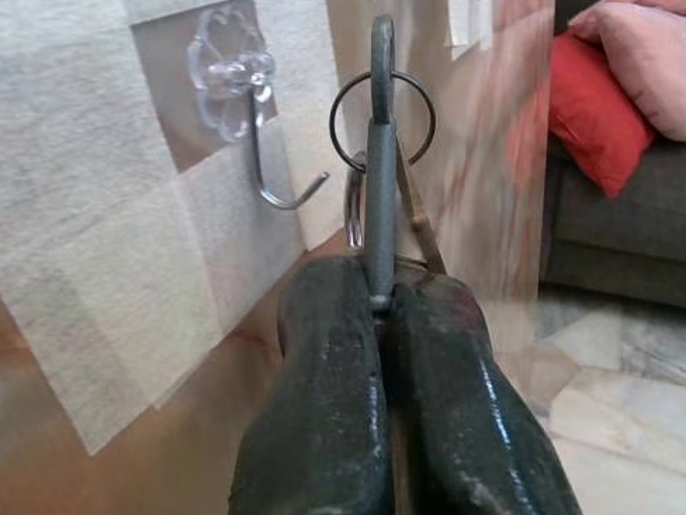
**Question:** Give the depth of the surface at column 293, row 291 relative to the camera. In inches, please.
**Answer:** Around 4.1 in

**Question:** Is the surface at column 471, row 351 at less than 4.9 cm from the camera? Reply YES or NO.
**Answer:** NO

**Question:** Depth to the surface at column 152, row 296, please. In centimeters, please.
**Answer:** Around 9.3 cm

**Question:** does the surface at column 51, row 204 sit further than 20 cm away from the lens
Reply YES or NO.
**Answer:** NO

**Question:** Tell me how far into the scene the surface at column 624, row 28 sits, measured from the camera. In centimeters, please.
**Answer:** Around 116.8 cm

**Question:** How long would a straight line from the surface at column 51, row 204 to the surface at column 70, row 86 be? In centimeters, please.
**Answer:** Around 1.6 cm

